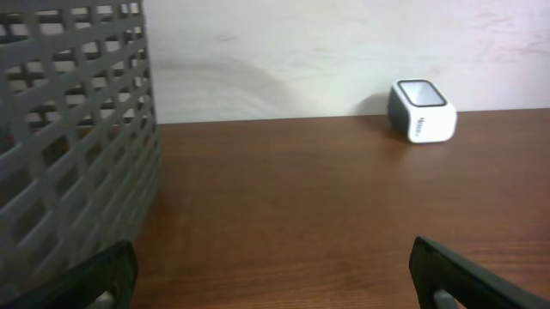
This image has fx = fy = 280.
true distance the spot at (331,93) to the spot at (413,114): 18 cm
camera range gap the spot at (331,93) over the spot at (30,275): 47 cm
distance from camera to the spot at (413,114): 50 cm
